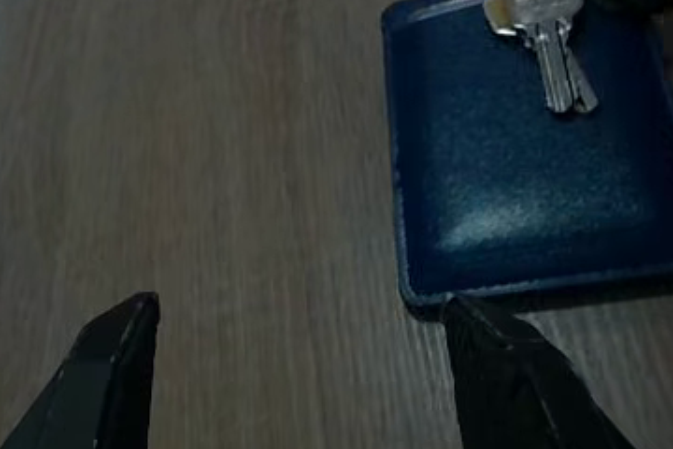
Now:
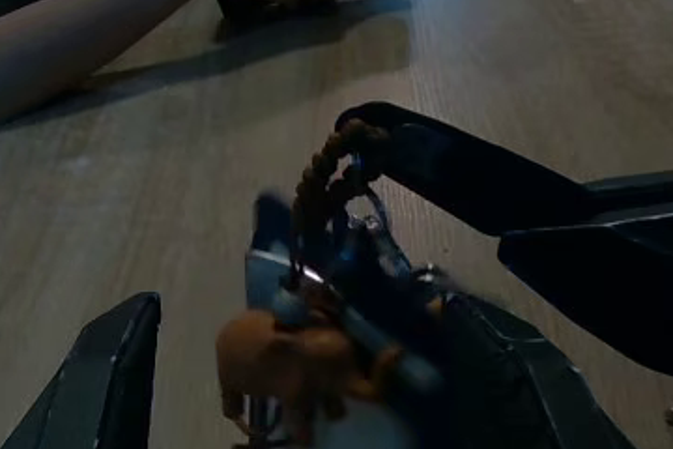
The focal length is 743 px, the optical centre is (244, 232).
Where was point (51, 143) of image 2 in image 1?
out of view
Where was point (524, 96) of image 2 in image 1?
out of view
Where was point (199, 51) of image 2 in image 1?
out of view
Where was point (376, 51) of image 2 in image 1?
out of view
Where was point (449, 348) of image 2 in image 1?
on the gripper
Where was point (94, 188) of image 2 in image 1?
out of view
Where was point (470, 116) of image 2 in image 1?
out of view
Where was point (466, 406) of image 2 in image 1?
on the gripper
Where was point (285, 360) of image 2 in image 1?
moved
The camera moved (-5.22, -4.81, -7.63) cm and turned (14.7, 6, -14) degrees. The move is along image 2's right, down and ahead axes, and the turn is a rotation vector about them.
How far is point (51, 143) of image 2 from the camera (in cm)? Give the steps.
Same point in image 1: out of view, so can't triangulate
Estimated depth ≈ 55.1 cm
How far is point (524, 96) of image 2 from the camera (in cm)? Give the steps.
Same point in image 1: out of view, so can't triangulate
Estimated depth ≈ 48.3 cm
